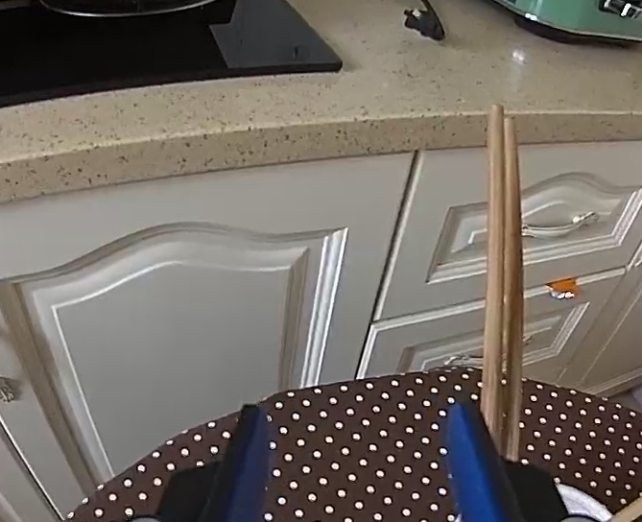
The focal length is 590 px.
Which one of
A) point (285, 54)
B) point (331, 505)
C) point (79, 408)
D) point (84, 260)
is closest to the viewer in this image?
point (331, 505)

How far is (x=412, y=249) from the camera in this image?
22.17 inches

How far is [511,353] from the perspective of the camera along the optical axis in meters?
0.179

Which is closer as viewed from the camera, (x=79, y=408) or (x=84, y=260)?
(x=84, y=260)

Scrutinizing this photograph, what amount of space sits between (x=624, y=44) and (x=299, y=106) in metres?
0.537

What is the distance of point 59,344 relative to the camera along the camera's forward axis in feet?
1.584

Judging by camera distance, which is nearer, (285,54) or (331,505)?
(331,505)

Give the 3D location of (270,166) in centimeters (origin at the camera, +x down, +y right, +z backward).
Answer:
(-7.0, -3.8, -43.2)

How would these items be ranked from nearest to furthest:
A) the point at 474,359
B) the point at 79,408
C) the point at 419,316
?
1. the point at 79,408
2. the point at 419,316
3. the point at 474,359

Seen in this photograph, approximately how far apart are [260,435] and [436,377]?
27.9 cm

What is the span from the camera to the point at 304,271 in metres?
0.533

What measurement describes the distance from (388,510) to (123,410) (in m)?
0.367

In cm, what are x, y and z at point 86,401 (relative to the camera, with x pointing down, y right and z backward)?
(14.0, -23.7, -54.9)

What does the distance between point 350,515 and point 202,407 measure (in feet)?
1.168

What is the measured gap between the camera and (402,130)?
17.50 inches

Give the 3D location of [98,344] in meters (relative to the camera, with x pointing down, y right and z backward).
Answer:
(0.074, -0.201, -0.500)

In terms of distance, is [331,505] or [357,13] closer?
[331,505]

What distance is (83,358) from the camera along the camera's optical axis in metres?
0.506

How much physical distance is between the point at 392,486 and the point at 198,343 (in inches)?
11.19

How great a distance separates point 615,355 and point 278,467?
2.913ft

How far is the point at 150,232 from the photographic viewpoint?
0.441m

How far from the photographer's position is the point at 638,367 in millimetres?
1107

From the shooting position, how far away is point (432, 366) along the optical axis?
741 millimetres
